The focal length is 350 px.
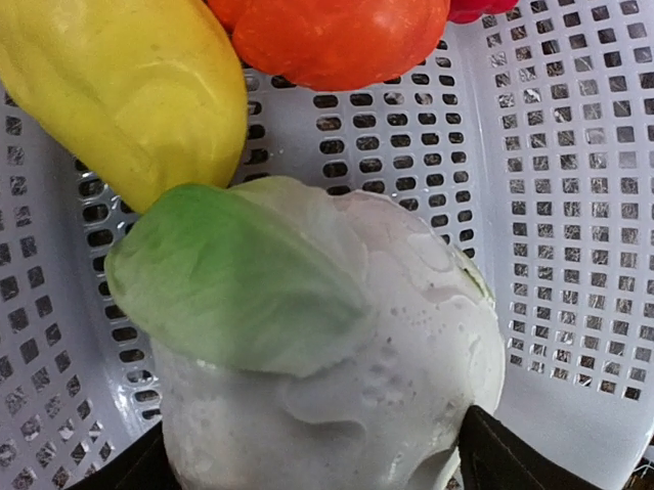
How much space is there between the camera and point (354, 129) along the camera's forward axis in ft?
0.452

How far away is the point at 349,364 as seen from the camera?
0.067 meters

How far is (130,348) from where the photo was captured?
11.9cm

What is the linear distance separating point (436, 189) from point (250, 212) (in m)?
0.109

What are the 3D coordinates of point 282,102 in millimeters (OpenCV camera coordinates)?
(-17, -55, 127)

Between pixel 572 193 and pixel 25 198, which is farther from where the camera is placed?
pixel 572 193

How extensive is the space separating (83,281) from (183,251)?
0.252 feet

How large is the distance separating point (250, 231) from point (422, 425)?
5.8 cm

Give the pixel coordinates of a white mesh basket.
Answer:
(572, 204)

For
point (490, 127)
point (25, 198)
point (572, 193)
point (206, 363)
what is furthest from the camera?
point (490, 127)

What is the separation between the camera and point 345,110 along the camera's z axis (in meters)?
0.136

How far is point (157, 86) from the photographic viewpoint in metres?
0.074

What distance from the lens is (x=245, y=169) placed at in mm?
127

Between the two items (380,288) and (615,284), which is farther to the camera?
(615,284)

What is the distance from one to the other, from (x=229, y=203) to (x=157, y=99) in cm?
3.6

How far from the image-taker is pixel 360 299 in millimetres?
69

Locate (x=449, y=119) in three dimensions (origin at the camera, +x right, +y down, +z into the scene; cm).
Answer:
(6.0, -6.1, 15.6)

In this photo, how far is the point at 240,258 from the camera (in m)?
0.066
